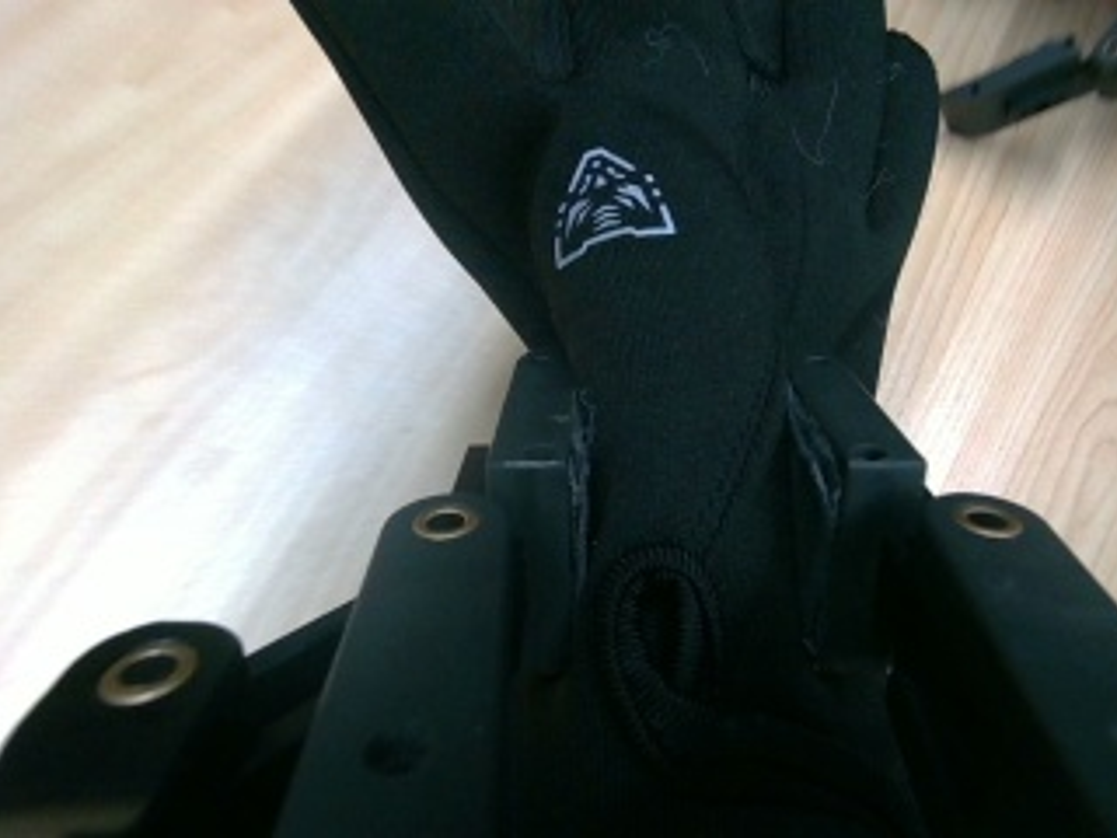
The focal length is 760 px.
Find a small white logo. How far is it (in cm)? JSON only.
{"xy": [612, 207], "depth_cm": 10.1}
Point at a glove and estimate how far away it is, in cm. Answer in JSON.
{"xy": [661, 155], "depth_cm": 10.3}
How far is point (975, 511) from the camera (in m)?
0.08
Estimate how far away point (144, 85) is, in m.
0.23
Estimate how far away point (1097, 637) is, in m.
0.06
